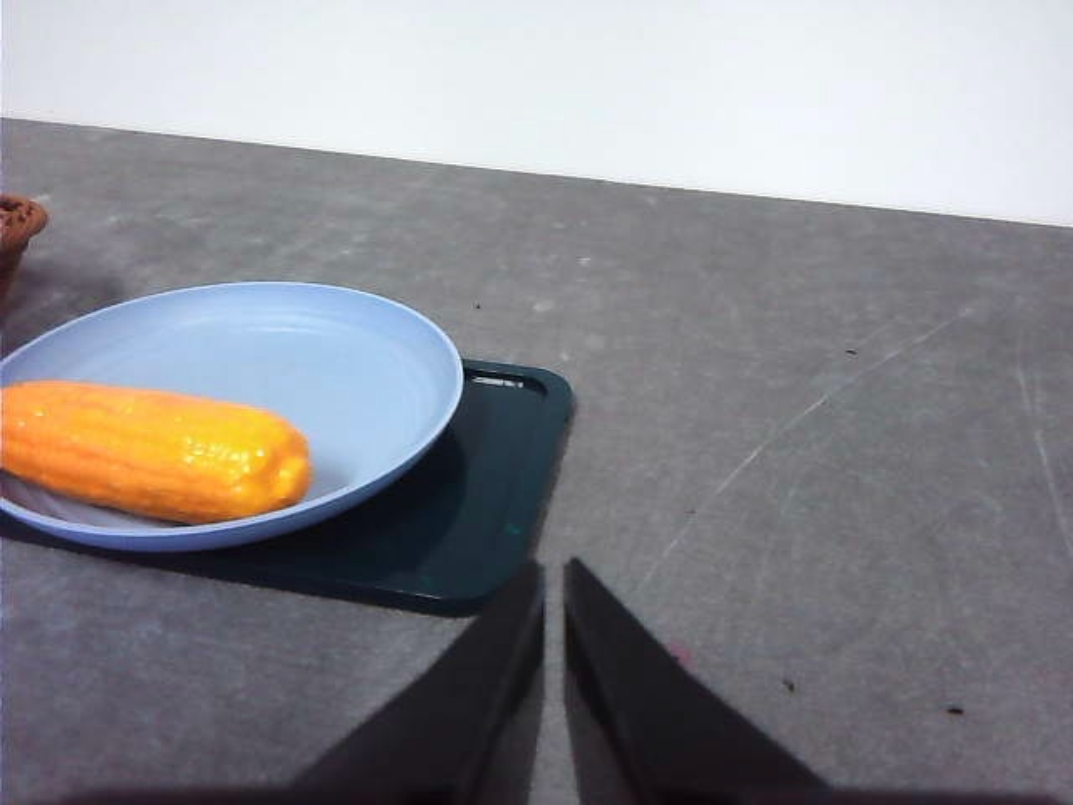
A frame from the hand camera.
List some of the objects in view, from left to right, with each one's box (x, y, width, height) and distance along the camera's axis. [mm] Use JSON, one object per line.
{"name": "light blue plate", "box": [0, 282, 463, 270], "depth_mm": 378}
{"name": "black tray", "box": [0, 361, 572, 254], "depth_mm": 301}
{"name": "yellow corn cob", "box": [0, 381, 312, 142], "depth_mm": 265}
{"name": "brown woven basket", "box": [0, 195, 49, 109], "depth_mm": 399}

